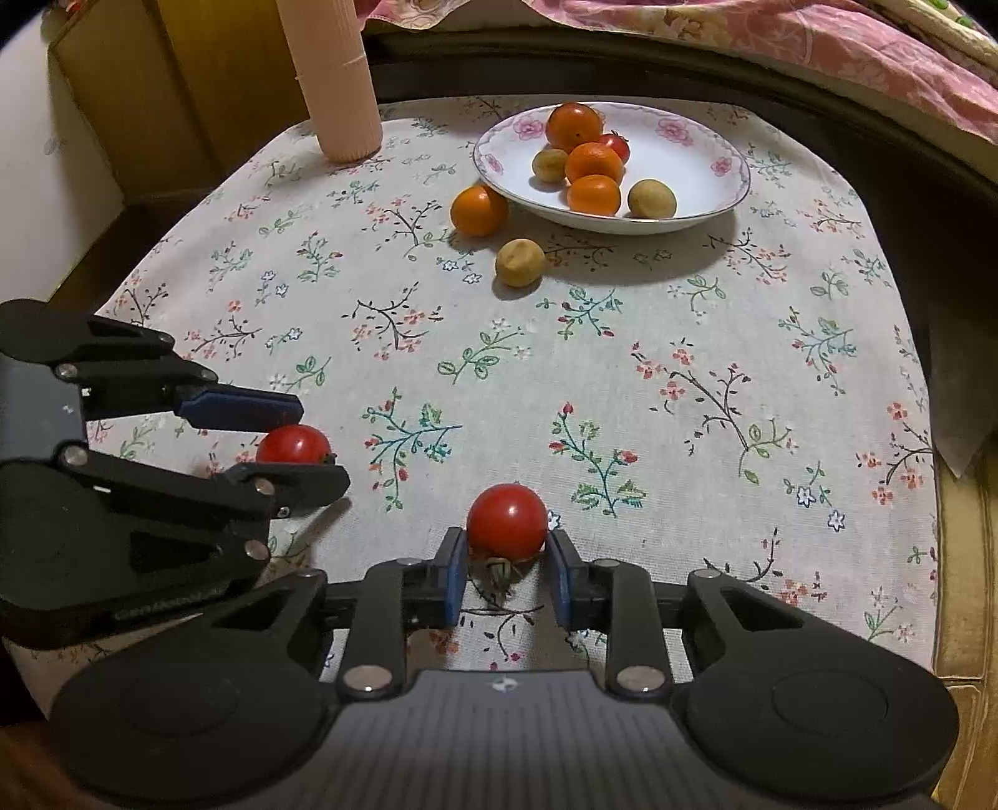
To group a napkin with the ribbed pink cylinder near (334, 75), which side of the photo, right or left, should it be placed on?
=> Left.
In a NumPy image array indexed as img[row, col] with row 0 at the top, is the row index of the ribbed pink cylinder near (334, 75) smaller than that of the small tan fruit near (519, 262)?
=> Yes.
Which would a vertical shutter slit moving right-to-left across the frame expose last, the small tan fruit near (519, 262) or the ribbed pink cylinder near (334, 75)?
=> The ribbed pink cylinder.
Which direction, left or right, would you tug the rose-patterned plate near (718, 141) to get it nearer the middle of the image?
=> Left.
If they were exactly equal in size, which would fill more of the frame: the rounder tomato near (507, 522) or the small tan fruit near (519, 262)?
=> The rounder tomato.
